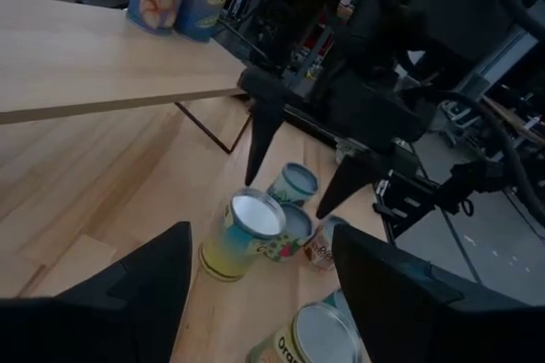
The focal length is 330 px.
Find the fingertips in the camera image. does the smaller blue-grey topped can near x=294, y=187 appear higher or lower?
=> Higher.
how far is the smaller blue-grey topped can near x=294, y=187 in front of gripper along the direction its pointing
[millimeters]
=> 340 millimeters.
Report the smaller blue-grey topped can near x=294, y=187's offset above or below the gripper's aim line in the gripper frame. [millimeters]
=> Down by 107 millimeters.
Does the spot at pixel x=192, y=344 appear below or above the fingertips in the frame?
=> Below.
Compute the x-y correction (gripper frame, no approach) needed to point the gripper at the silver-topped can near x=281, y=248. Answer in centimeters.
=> Right by 4.5 centimeters, then down by 17.7 centimeters.
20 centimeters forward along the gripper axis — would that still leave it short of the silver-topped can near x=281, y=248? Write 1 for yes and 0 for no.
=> 1
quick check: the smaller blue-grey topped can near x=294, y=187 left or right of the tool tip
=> Right.
